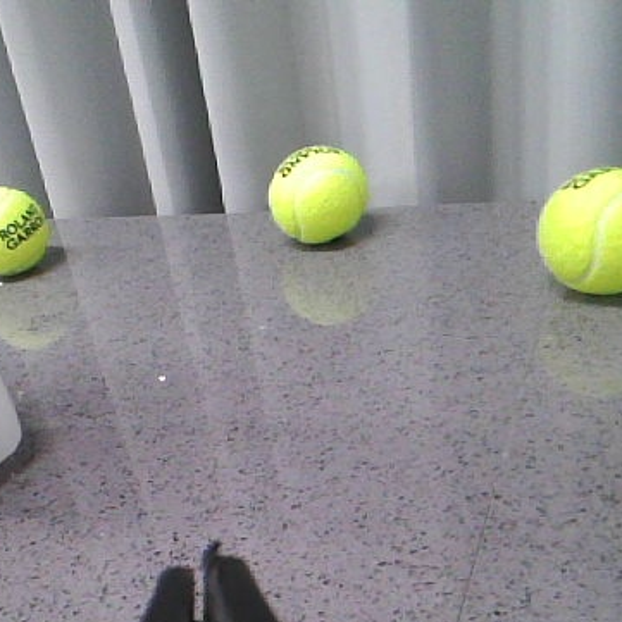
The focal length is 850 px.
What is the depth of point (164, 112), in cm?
70.4
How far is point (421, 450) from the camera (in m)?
0.38
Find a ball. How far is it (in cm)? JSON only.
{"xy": [610, 231], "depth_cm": 43.0}
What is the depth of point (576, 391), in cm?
39.4
